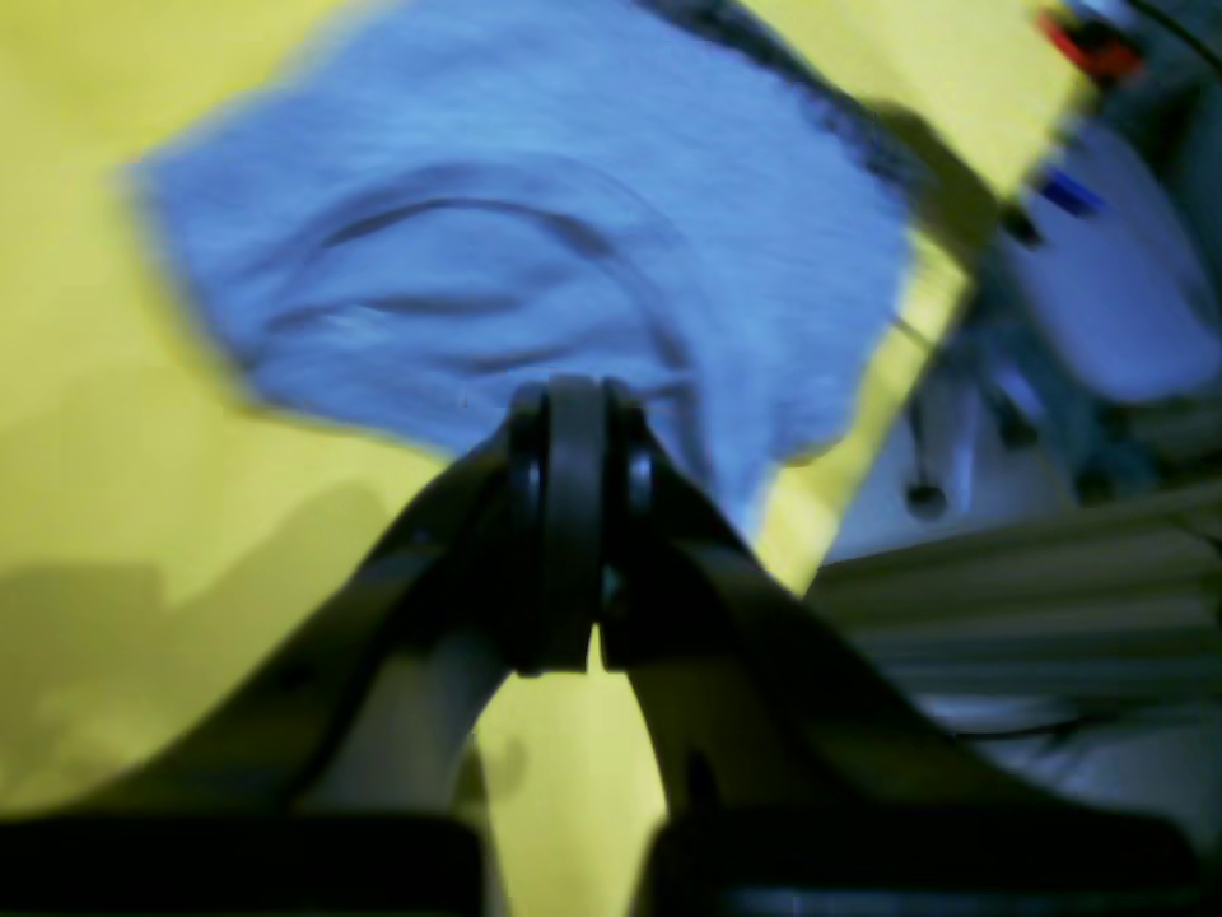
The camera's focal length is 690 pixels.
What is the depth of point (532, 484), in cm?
9.8
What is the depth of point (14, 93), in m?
0.217
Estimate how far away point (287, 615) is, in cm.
20.6
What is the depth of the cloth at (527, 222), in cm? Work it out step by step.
Actual size ≈ 30.8 cm
Edge pixels: (191, 133), (888, 319)
Apparent size = √((888 − 191)² + (319 − 133)²) = 721 px
Depth = focal length × actual size / apparent size = 690 × 30.8 / 721 = 29.5 cm
